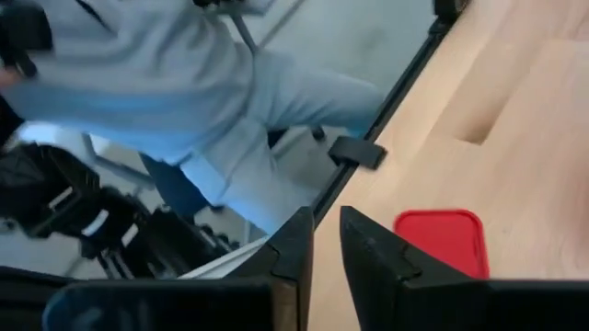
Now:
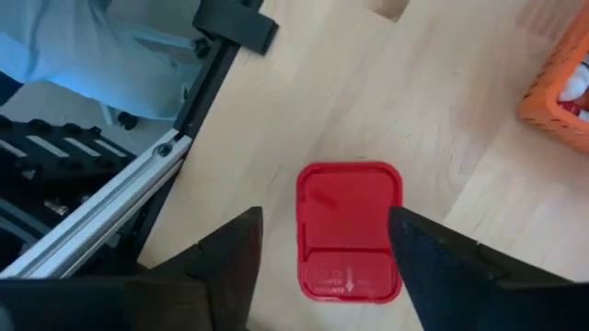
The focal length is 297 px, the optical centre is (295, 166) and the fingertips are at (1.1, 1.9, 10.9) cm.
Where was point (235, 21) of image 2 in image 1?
[356, 149]
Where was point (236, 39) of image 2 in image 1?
[357, 159]
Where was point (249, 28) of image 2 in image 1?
[366, 152]
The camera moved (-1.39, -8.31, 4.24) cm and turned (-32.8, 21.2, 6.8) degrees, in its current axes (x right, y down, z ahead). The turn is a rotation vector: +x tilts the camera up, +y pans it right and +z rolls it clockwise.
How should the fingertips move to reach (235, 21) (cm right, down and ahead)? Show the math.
Same point in image 1: (356, 149)
Lens distortion: small
Without the rotation = (356, 149) rotated by (32.8, -21.2, -6.8) degrees = (228, -54)
Disparity in y = -54 - 21 = -75 px
Pixels from centre = -54 - 166 = -220 px
Depth = (focal length * move down - pixels from centre * move ahead) / disparity = (297 * (-8.31) - (-220) * 4.24) / (-75) = (-2468.07 - (-932.8)) / (-75) = -1535.27 / (-75) = 20.5 cm
Right of the camera = (x - centre x) * depth / focal length = (235 - 295) * 20.5 / 297 = -4.1 cm
Down from the camera = (y - centre y) * depth / focal length = (21 - 166) * 20.5 / 297 = -10.0 cm
From the fingertips = (right, down, depth) - fingertips = (-4.1, -10.0, 20.5) - (1.1, 1.9, 10.9) = (-5.2, -11.9, 9.6) cm
Between the fingers? no
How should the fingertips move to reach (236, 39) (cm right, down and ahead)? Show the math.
Same point in image 1: (357, 159)
Lens distortion: small
Without the rotation = (357, 159) rotated by (32.8, -21.2, -6.8) degrees = (230, -39)
Disparity in y = -39 - 39 = -78 px
Pixels from centre = -39 - 166 = -205 px
Depth = (focal length * move down - pixels from centre * move ahead) / disparity = (297 * (-8.31) - (-205) * 4.24) / (-78) = (-2468.07 - (-869.2)) / (-78) = -1598.87 / (-78) = 20.5 cm
Right of the camera = (x - centre x) * depth / focal length = (236 - 295) * 20.5 / 297 = -4.1 cm
Down from the camera = (y - centre y) * depth / focal length = (39 - 166) * 20.5 / 297 = -8.8 cm
From the fingertips = (right, down, depth) - fingertips = (-4.1, -8.8, 20.5) - (1.1, 1.9, 10.9) = (-5.2, -10.7, 9.6) cm
Between the fingers? no
